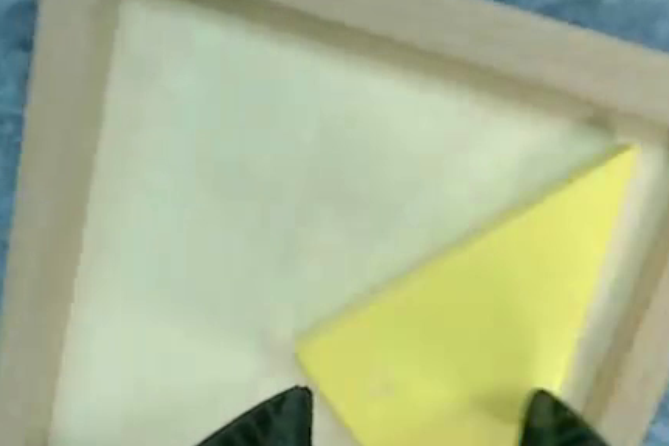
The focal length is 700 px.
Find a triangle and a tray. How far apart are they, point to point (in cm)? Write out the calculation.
Triangle: pixel (469, 356), depth ≈ 13.1 cm
Tray: pixel (47, 216), depth ≈ 12.8 cm
Offset in the image plane ≈ 8.2 cm
Depth offset = 13.1 − 12.8 = 0.3 cm
Total distance = √(offset in the image plane² + depth offset²) = √(8.2² + 0.3²) = 8.2 cm
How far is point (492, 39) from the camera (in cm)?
11.4
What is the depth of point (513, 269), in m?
0.126
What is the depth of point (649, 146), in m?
0.120
